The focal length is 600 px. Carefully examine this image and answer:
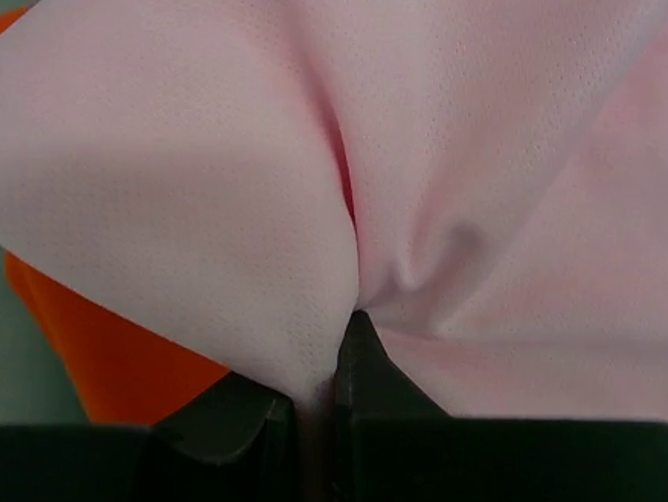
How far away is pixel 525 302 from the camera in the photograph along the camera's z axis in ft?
0.599

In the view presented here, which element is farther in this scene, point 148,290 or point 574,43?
point 574,43

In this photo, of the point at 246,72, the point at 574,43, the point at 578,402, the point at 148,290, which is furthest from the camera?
the point at 578,402

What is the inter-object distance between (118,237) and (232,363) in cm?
3.1

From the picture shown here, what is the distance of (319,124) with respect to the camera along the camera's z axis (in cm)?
13.5

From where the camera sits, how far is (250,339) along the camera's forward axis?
111 mm

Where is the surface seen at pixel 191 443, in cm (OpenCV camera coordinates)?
(-1.7, 2.3, 7.0)

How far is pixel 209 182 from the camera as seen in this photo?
0.116 meters

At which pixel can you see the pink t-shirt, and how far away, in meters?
(497, 145), 0.152 meters

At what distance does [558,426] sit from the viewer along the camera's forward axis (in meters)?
0.033

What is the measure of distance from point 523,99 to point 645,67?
0.318 feet

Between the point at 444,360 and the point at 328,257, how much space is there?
0.070m

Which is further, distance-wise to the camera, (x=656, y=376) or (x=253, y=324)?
(x=656, y=376)

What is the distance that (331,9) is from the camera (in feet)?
0.443

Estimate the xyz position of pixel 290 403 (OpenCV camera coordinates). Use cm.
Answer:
(-0.7, 2.5, 9.6)

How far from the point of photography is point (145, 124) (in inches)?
4.58

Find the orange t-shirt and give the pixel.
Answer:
(109,359)

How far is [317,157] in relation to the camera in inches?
5.15

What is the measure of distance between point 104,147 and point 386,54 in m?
0.069
